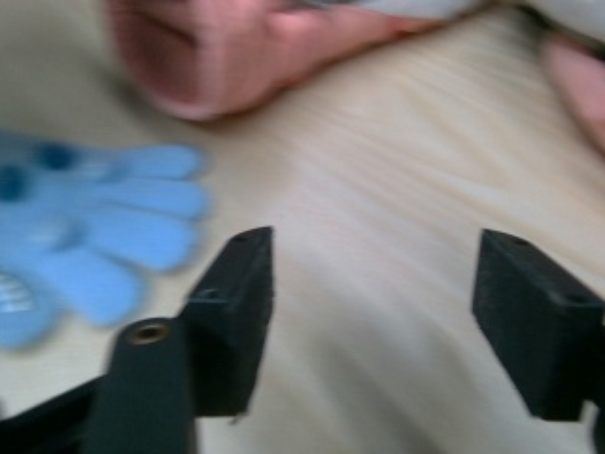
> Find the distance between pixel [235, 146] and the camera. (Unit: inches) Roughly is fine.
It's roughly 7 inches from the lens.
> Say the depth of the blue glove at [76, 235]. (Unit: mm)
Looks like 157 millimeters.
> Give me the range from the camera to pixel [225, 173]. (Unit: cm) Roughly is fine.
The camera is 17 centimeters from pixel [225, 173].
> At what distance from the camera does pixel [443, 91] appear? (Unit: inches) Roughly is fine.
Roughly 7 inches from the viewpoint.
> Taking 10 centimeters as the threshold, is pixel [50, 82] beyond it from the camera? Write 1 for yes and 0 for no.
1
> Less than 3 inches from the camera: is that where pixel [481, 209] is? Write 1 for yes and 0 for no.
0
